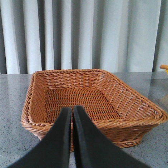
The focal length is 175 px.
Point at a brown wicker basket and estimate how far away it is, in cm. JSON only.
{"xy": [92, 104], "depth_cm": 45.5}
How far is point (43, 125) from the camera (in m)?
0.249
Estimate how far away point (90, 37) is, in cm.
73.6
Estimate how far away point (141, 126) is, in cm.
27.2
